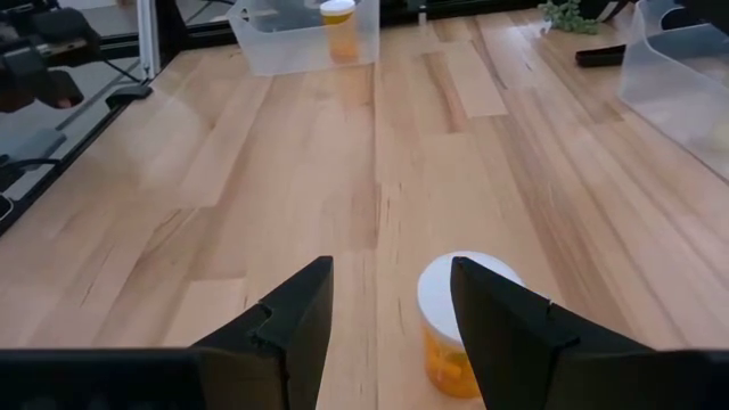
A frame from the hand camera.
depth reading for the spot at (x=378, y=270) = 0.25 meters
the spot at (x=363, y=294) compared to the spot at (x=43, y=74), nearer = the spot at (x=363, y=294)
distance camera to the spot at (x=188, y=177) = 0.35 meters
